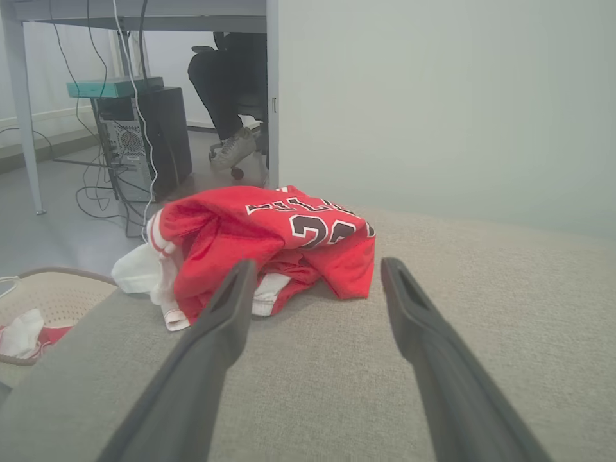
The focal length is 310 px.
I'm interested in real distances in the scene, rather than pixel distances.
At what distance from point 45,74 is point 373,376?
3.060 metres

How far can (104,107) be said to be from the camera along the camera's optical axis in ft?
4.404

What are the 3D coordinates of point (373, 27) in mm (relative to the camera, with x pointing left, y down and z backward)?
(-148, -455, -713)

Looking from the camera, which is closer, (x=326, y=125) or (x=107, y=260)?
(x=326, y=125)

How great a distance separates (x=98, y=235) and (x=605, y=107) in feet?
5.455

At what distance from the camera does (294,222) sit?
0.262 meters

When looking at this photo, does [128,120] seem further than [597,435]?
Yes

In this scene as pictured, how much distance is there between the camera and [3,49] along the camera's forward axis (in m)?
1.958

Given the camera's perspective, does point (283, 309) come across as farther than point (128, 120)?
No

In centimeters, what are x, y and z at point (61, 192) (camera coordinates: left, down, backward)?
(128.6, -20.2, -169.6)

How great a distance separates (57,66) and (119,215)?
1746 millimetres

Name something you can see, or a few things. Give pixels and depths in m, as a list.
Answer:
- jersey [260,244]: 0.254 m

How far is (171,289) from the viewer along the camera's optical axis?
29.2 cm

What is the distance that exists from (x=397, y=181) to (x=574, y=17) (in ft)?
1.599

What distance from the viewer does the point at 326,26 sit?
74.0 cm

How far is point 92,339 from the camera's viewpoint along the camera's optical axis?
0.977 ft

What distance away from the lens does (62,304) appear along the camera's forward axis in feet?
2.556

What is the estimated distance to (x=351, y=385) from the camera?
23.8 cm
